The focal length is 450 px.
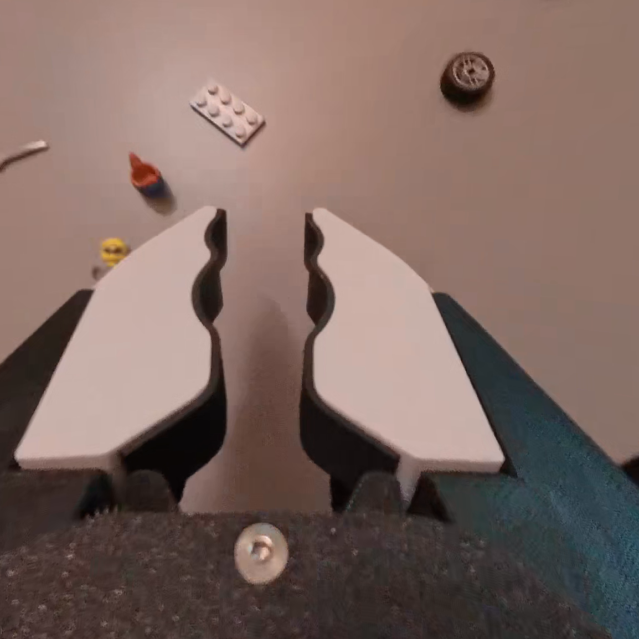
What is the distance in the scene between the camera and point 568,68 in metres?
0.197

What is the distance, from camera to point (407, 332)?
8.8 cm

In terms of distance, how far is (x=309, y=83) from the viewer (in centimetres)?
19.1

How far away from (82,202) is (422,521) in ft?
0.616

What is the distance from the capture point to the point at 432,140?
0.193 m

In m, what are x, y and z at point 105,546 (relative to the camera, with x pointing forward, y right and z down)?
(0.052, -0.024, 0.024)

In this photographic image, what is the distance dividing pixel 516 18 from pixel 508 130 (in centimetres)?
5.6

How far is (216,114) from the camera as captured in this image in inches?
7.31

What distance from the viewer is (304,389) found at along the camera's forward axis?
0.077 metres

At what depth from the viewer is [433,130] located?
7.59 inches

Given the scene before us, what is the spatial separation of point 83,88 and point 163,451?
0.194 meters

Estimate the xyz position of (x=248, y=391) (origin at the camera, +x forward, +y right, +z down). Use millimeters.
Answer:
(185, -30, 27)

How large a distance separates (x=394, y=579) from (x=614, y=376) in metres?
0.174

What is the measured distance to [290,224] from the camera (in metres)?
0.188
